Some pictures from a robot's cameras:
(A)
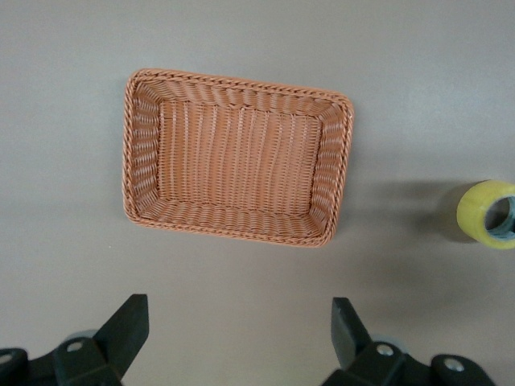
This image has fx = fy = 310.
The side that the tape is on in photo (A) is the right.
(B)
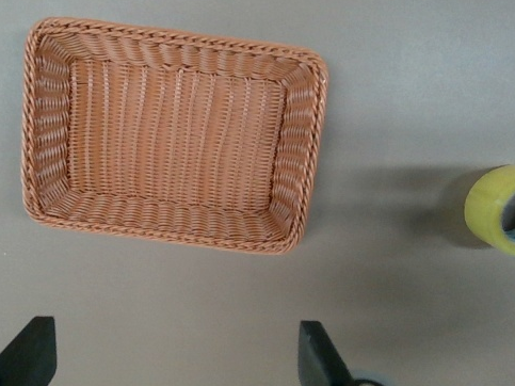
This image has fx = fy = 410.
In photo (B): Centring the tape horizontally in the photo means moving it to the left.
